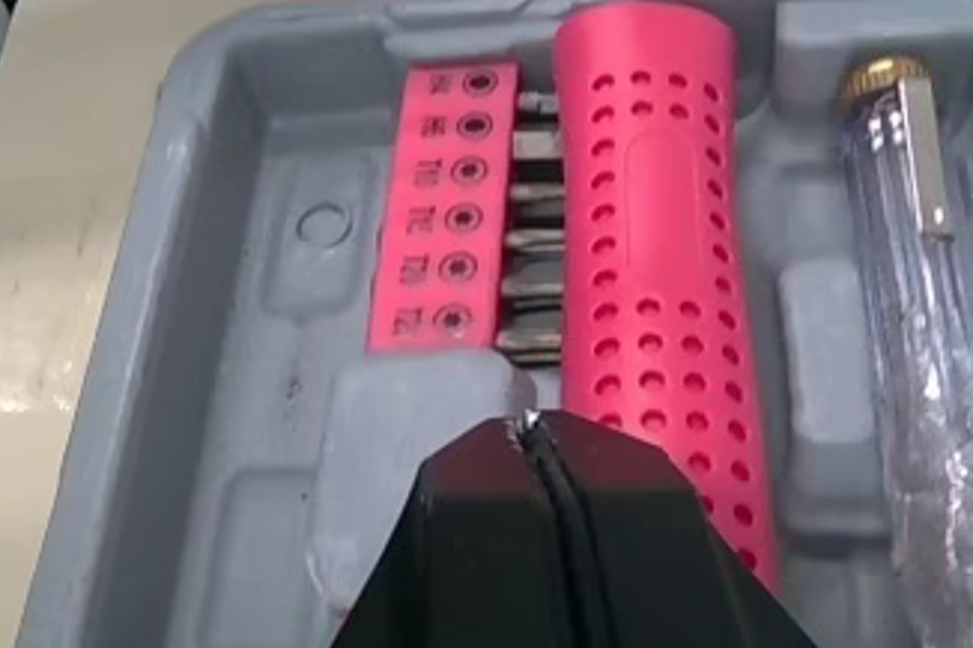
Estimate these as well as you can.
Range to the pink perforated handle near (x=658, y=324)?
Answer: 137 mm
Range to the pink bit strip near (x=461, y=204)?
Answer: 158 mm
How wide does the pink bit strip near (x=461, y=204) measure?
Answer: 17 mm
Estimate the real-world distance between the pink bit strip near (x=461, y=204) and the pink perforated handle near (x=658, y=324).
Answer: 35 mm
